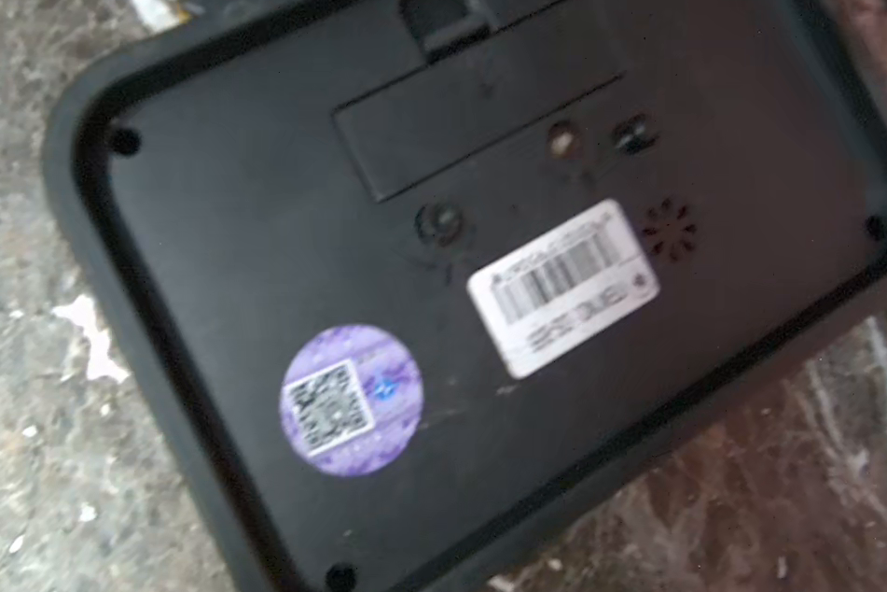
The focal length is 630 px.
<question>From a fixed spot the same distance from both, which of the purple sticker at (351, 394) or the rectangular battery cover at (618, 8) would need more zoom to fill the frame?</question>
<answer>The purple sticker</answer>
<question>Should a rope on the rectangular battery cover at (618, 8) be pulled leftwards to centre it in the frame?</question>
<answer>Yes</answer>
